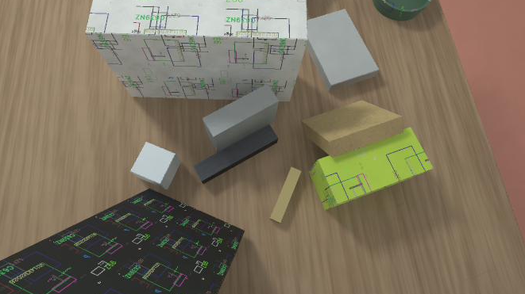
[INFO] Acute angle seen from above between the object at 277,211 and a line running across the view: 66°
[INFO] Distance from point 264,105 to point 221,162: 9 cm
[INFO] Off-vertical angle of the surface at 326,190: 0°
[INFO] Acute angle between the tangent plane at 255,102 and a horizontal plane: 0°
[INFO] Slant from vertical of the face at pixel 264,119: 0°
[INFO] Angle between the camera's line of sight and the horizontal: 73°
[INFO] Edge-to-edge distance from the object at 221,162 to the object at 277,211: 4 cm
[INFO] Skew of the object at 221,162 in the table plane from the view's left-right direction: 31°
